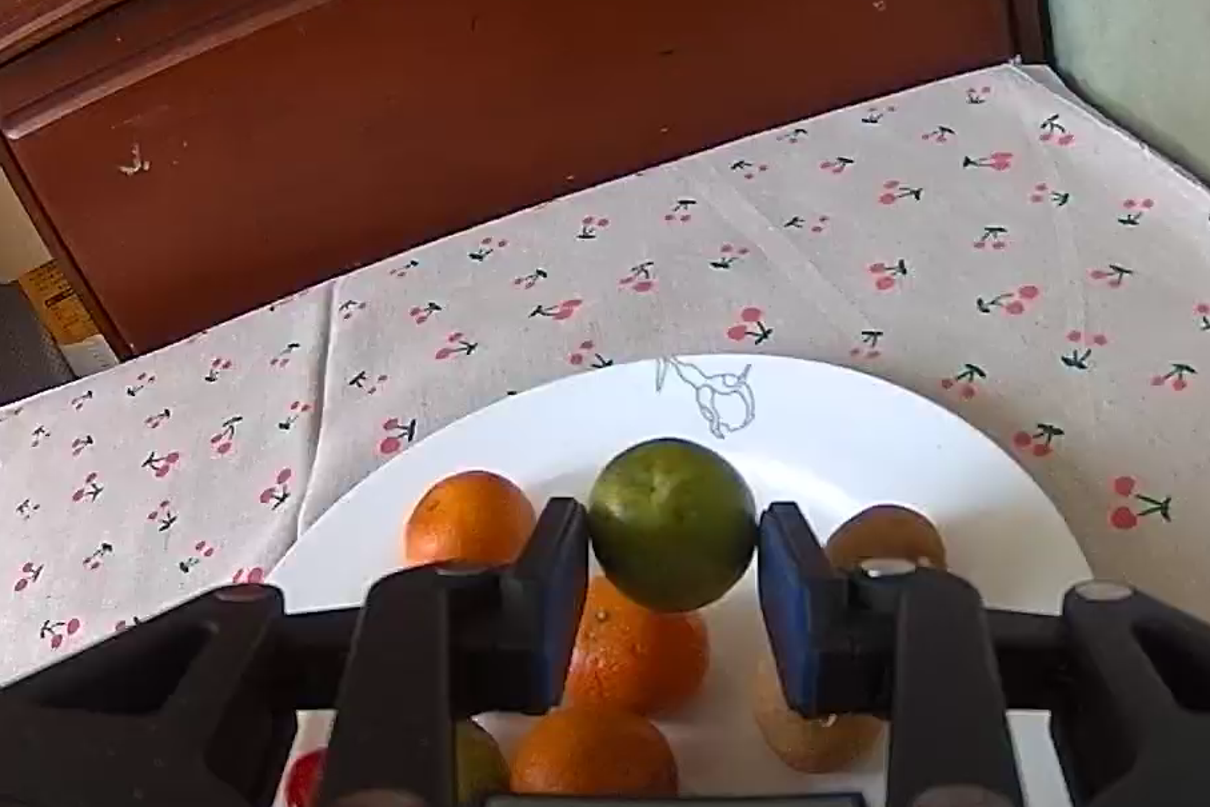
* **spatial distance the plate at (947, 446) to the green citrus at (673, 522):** 10.2 cm.
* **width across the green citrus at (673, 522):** 2.5 cm.
